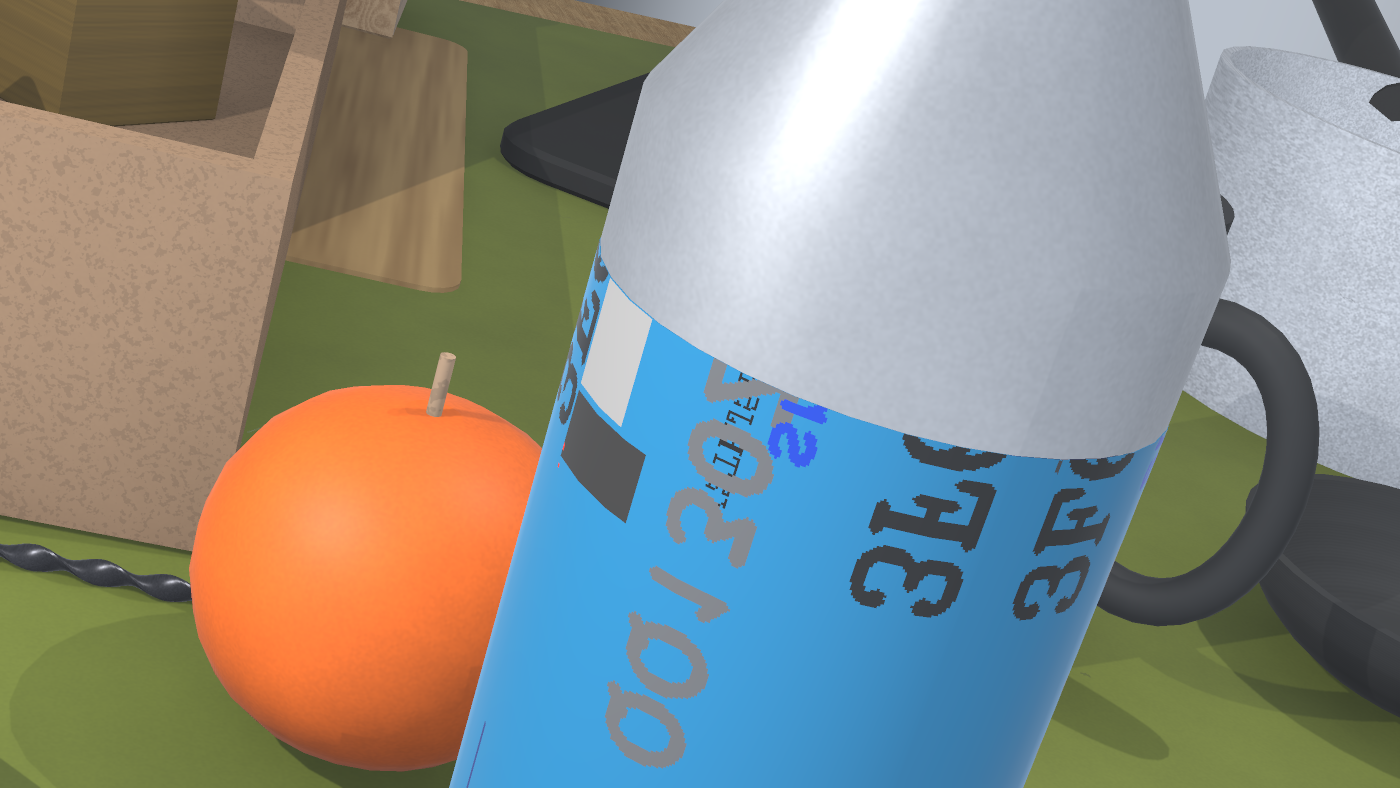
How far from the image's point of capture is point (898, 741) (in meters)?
0.220

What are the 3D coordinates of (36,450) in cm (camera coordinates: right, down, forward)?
(-12.0, 1.0, 36.0)

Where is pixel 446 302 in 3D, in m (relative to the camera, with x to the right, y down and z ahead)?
(-0.067, -0.024, 0.525)

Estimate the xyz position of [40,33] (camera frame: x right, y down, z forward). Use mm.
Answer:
(-180, -98, 545)

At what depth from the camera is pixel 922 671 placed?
0.216m

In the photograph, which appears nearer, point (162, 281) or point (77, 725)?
point (77, 725)

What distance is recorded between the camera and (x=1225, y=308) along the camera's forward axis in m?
0.390

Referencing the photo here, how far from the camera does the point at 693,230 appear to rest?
0.209 metres

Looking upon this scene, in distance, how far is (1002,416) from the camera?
0.205 metres

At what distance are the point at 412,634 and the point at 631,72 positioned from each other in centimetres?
54.4

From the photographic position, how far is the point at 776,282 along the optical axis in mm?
203

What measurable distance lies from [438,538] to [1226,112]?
40.1cm

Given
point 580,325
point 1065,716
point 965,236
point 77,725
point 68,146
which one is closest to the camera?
point 965,236

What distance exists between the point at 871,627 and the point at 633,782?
3.4 centimetres

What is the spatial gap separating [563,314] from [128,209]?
8.15 inches

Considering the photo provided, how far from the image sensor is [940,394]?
0.203 m

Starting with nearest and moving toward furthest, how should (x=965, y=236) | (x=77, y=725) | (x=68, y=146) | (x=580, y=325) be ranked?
(x=965, y=236), (x=580, y=325), (x=77, y=725), (x=68, y=146)

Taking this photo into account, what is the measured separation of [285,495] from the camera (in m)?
0.301

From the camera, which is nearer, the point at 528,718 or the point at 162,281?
the point at 528,718

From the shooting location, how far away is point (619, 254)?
0.221 meters

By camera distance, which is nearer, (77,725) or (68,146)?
(77,725)

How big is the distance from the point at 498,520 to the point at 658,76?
0.101 metres

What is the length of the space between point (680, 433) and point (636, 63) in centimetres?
63.3
